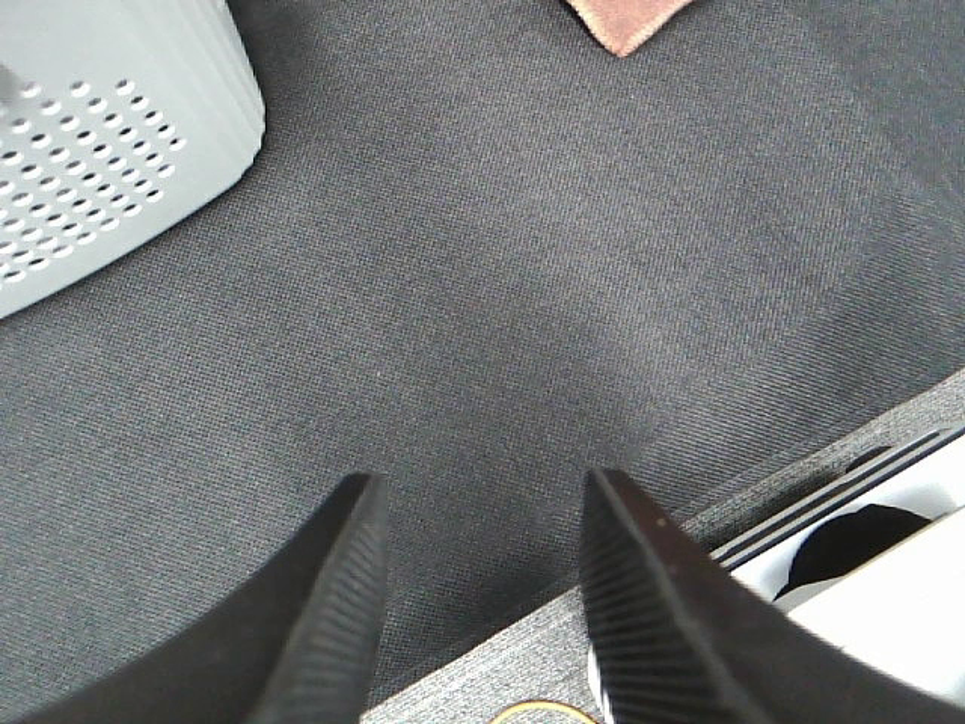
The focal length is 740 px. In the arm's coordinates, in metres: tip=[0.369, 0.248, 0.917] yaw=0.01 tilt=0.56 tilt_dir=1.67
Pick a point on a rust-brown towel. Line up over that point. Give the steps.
Rust-brown towel: at (621, 29)
Spot straight below the gripper: (494, 496)
Error right in the picture ≈ 0.056 m
Error up in the picture ≈ 0.208 m
Picture right, in the arm's axes = (cos(yaw), sin(yaw)) = (cos(0.01), sin(0.01)) = (1.000, 0.010)
Picture up, in the arm's axes = (-sin(yaw), cos(yaw)) = (-0.010, 1.000)
Move = error right · picture right + error up · picture up = 0.056 · (1.000, 0.010) + 0.208 · (-0.010, 1.000) = (0.054, 0.209) m
Target = tip + move = (0.369, 0.248) + (0.054, 0.209) = (0.423, 0.457) m
Distance to move = √(0.054² + 0.209²) = 0.216 m
Lined up before moving (within 0.02 m)? 0.216 ≥ 0.02, so no
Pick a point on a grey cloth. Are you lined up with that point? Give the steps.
Grey cloth: at (510, 257)
Spot straight below the gripper: (494, 496)
Error right in the picture ≈ 0.006 m
Error up in the picture ≈ 0.102 m
Picture right, in the arm's axes = (cos(yaw), sin(yaw)) = (cos(0.01), sin(0.01)) = (1.000, 0.010)
Picture up, in the arm's axes = (-sin(yaw), cos(yaw)) = (-0.010, 1.000)
Move = error right · picture right + error up · picture up = 0.006 · (1.000, 0.010) + 0.102 · (-0.010, 1.000) = (0.005, 0.102) m
Target = tip + move = (0.369, 0.248) + (0.005, 0.102) = (0.374, 0.350) m
Distance to move = √(0.005² + 0.102²) = 0.102 m
Lined up (within 0.02 m)? 0.102 ≥ 0.02, so no
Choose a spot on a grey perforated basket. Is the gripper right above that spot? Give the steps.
Grey perforated basket: at (131, 112)
Spot straight below the gripper: (494, 496)
Error right in the picture ≈ -0.116 m
Error up in the picture ≈ 0.121 m
Picture right, in the arm's axes = (cos(yaw), sin(yaw)) = (cos(0.01), sin(0.01)) = (1.000, 0.010)
Picture up, in the arm's axes = (-sin(yaw), cos(yaw)) = (-0.010, 1.000)
Move = error right · picture right + error up · picture up = -0.116 · (1.000, 0.010) + 0.121 · (-0.010, 1.000) = (-0.117, 0.120) m
Target = tip + move = (0.369, 0.248) + (-0.117, 0.120) = (0.252, 0.368) m
Distance to move = √((-0.117)² + 0.120²) = 0.168 m
Lined up (within 0.02 m)? 0.168 ≥ 0.02, so no
